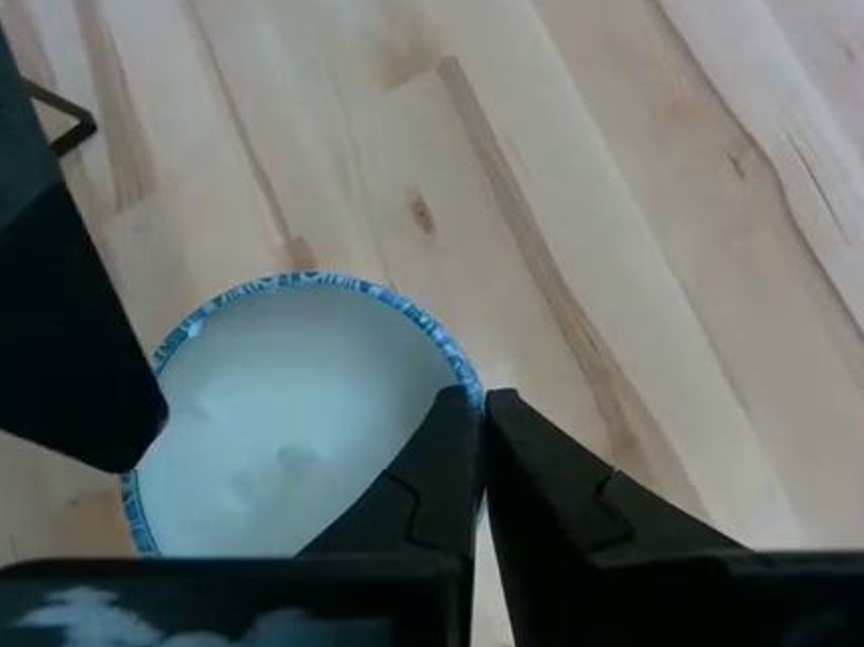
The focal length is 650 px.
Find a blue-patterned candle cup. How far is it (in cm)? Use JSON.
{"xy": [306, 366], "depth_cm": 11.3}
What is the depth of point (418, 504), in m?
0.068
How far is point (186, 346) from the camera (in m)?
0.113
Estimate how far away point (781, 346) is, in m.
0.274
